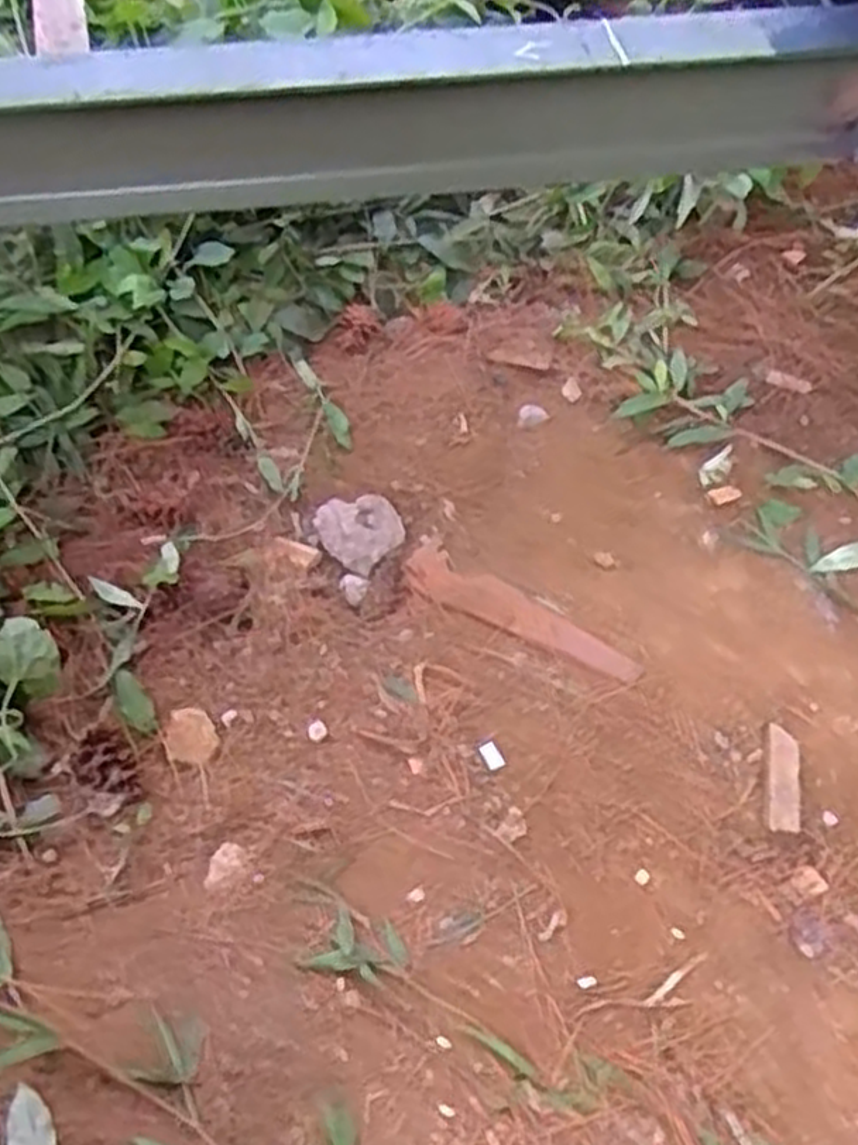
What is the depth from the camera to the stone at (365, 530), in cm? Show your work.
Edges: (328, 500), (387, 558)
Real size parallel to the image plane ≈ 6.8 cm
Apparent size = sqrt((387 - 328)^2 + (558 - 500)^2) = 83 px
Focal length ≈ 1030 px
Depth = focal length * real size / apparent size = 1030 * 6.8 / 83 = 84.4 cm
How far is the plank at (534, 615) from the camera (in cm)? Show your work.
Edges: (409, 554), (631, 683)
Real size parallel to the image plane ≈ 19.7 cm
Apparent size = sqrt((631 - 409)^2 + (683 - 554)^2) = 257 px
Depth = focal length * real size / apparent size = 1030 * 19.7 / 257 = 79.0 cm
